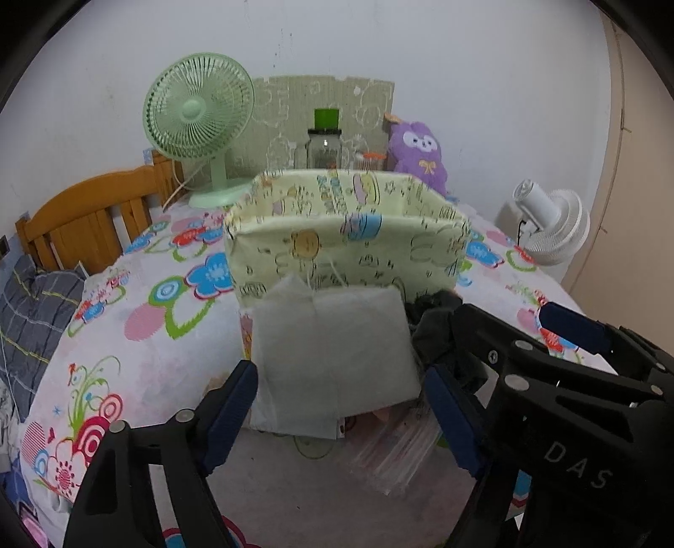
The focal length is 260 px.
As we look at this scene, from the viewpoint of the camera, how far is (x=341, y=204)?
0.313 m

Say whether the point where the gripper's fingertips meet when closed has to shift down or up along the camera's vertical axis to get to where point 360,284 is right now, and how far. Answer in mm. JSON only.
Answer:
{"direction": "up", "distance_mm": 43}

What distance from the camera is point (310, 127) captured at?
55.4cm

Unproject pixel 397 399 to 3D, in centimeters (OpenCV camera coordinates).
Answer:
(3.2, 5.8, 13.3)

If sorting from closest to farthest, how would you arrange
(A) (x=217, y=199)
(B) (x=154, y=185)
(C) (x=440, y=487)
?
(C) (x=440, y=487) → (A) (x=217, y=199) → (B) (x=154, y=185)

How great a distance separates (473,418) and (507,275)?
12.50 inches

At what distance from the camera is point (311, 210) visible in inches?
12.32

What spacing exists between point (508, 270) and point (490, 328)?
0.292 m

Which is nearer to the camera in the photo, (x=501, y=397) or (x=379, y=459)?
(x=501, y=397)

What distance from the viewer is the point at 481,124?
56.9 cm

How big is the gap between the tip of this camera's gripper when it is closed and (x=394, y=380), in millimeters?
32

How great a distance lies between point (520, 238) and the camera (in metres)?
0.665

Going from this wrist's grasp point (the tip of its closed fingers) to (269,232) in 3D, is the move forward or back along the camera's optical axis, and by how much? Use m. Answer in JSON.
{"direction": "forward", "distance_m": 0.040}

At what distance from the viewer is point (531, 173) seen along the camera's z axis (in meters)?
0.676

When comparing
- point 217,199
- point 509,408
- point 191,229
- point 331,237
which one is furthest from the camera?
point 217,199

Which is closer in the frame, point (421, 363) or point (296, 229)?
point (421, 363)

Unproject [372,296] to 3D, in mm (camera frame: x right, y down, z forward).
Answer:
(18, 1, 145)

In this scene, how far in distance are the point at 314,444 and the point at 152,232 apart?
0.473 metres

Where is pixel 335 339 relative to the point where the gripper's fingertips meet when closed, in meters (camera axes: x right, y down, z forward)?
(-0.002, -0.012, 0.000)

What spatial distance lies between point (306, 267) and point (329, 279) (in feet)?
0.073

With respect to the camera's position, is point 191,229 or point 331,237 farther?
point 191,229

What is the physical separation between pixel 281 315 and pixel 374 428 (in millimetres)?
99

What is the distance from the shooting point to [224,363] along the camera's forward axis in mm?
193

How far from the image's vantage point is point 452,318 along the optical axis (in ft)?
0.408

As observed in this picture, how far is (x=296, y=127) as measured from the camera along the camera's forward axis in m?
0.549

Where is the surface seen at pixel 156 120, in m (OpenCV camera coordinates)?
(-0.331, -0.314, 0.299)

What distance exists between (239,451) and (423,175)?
596mm
